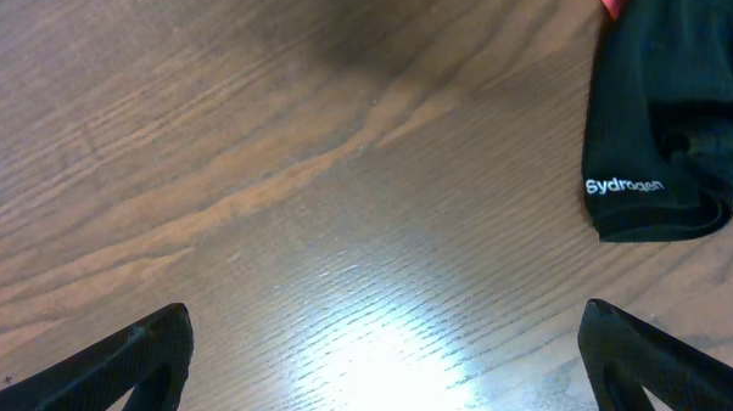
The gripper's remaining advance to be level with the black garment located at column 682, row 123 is 15.5 centimetres.
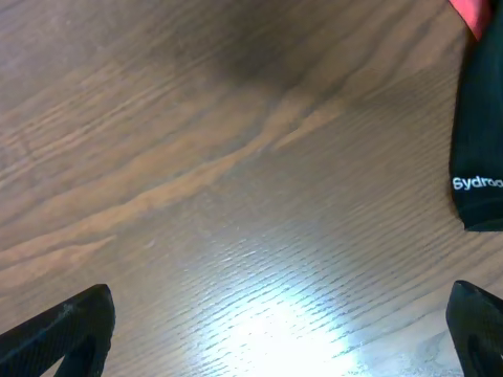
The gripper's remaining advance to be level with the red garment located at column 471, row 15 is 20.4 centimetres.
